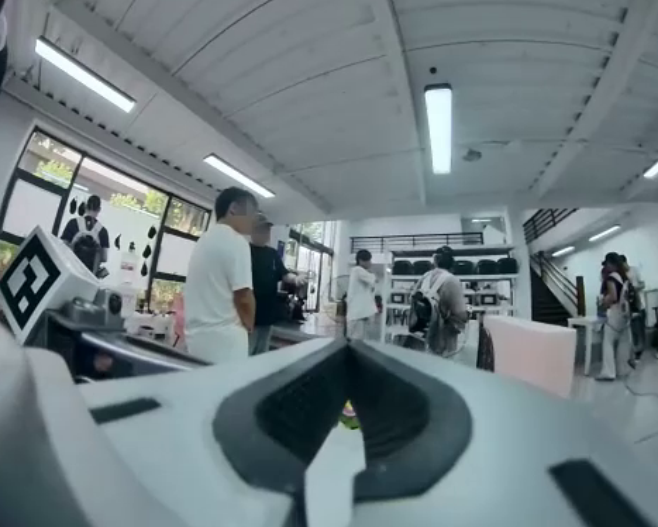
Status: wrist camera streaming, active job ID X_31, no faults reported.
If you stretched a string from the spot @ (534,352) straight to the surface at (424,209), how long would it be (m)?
3.68 m.
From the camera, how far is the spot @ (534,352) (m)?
0.16 m.
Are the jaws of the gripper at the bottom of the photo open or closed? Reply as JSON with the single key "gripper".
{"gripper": "open"}
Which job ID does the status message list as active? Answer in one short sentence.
The active job ID is X_31.
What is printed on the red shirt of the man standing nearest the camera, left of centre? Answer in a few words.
His shirt is white, not red.
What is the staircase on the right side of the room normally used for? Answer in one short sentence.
It is used for walking between floors.
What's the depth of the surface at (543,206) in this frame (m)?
2.36 m.
